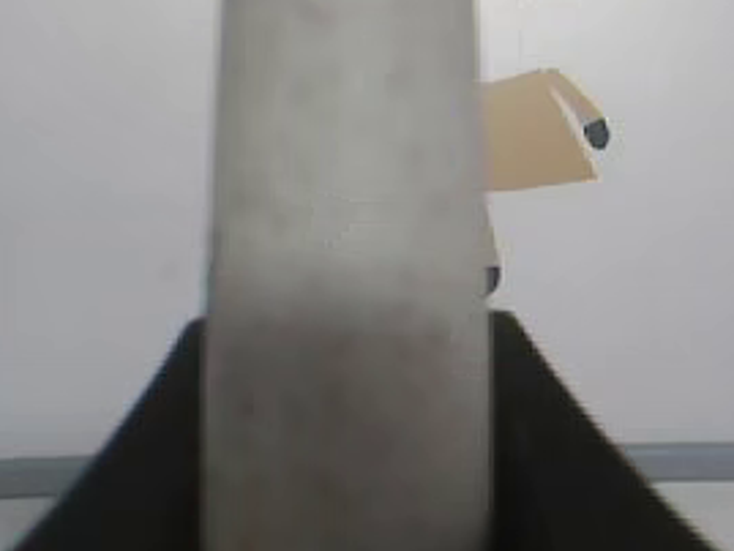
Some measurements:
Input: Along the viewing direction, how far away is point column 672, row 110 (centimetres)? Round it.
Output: The depth is 28 cm.
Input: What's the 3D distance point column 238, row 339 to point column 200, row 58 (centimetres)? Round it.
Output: About 21 cm apart.
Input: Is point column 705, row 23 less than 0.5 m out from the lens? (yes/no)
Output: Yes
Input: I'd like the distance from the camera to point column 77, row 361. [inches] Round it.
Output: Roughly 11 in from the viewpoint.
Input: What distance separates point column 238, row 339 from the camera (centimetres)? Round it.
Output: The camera is 8 cm from point column 238, row 339.
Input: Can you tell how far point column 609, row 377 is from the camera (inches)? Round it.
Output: It's about 11 in away.
